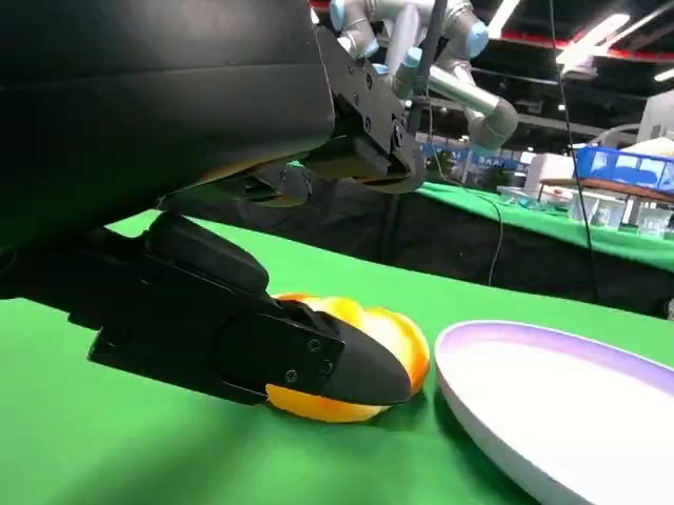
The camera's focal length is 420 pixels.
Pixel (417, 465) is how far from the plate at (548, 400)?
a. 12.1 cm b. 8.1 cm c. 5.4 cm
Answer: a. 12.1 cm
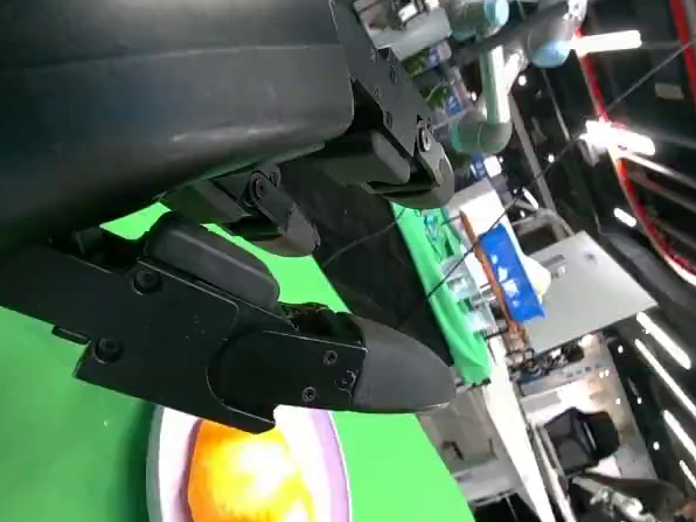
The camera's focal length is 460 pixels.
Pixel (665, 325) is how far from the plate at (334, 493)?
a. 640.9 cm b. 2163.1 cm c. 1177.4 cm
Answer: a. 640.9 cm
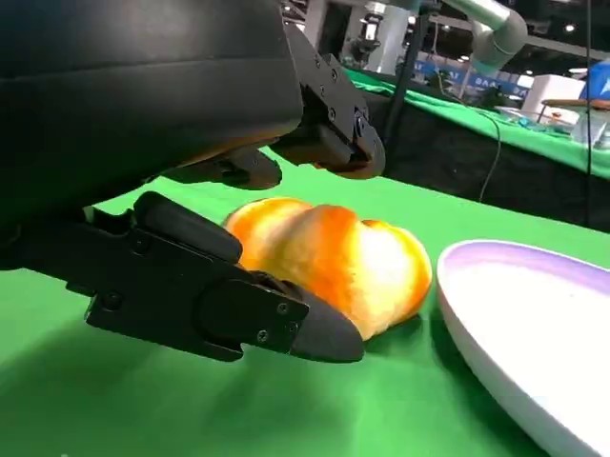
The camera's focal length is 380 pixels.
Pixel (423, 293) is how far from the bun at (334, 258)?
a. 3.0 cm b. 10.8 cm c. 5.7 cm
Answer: c. 5.7 cm
